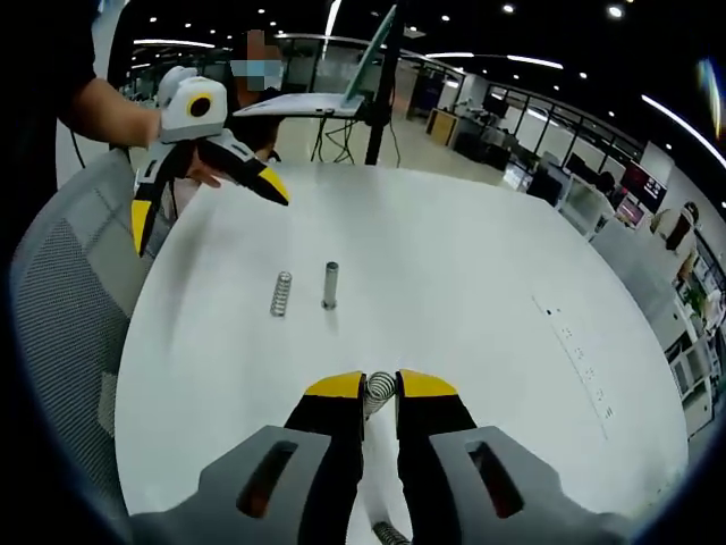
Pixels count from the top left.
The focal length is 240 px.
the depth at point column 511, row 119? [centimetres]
459.0cm
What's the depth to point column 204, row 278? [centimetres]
23.7cm
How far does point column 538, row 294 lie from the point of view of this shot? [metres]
0.340m
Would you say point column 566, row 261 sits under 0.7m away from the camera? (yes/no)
Yes
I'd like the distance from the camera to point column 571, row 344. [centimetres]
26.8cm
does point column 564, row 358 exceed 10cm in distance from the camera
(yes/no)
Yes
